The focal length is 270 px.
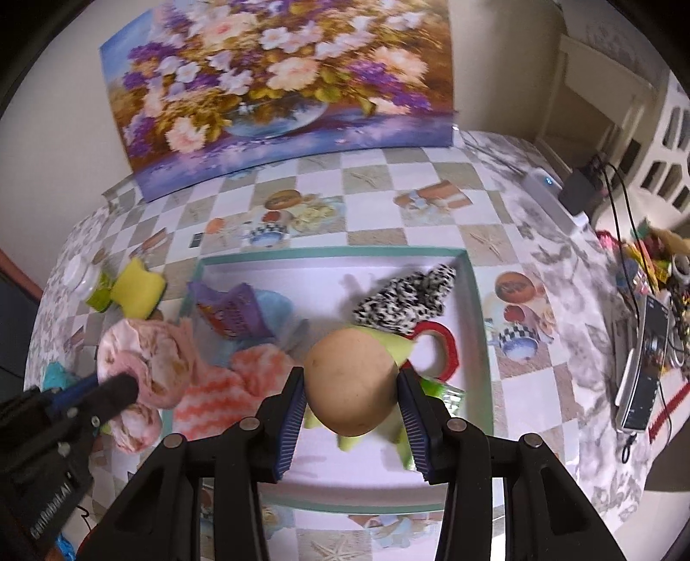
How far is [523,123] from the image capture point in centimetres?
36.9

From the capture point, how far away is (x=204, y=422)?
0.544 feet

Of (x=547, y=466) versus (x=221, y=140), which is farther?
(x=221, y=140)

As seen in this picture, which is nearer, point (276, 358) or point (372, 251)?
point (276, 358)

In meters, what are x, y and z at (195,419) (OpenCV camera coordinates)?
(-0.120, 0.090, 0.167)

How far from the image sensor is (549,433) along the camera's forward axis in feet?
0.589

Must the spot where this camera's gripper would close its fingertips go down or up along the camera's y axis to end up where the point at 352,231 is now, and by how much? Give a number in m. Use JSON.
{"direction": "up", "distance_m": 0.120}

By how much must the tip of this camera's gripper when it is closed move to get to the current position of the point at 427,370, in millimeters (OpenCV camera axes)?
(67, 21, 92)

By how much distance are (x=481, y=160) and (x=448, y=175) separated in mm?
91

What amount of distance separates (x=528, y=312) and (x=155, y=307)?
449 millimetres

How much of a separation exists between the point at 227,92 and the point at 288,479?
50.2 cm

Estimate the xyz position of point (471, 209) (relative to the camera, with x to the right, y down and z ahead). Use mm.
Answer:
(156, -120, 299)

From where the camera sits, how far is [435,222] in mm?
294

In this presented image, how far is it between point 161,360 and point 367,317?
153 mm

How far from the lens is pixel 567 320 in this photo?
8.84 inches

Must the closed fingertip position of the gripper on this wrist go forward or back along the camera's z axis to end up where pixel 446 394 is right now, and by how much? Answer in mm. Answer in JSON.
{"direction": "forward", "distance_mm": 25}

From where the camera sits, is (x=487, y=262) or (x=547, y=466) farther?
(x=487, y=262)

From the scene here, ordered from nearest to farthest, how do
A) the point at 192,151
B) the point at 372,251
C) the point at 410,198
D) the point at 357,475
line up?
1. the point at 357,475
2. the point at 372,251
3. the point at 410,198
4. the point at 192,151

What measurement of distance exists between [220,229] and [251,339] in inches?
7.54

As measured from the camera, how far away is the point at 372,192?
1.055ft

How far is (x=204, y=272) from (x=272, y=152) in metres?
0.231

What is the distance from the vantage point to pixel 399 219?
0.982 feet

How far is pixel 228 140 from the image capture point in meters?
0.338

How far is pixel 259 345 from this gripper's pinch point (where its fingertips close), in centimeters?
10.5

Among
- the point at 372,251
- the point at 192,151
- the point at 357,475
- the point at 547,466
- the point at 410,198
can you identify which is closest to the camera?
the point at 547,466

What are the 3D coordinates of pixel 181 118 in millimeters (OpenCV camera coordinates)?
(-277, -307, 290)

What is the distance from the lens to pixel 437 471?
62 millimetres
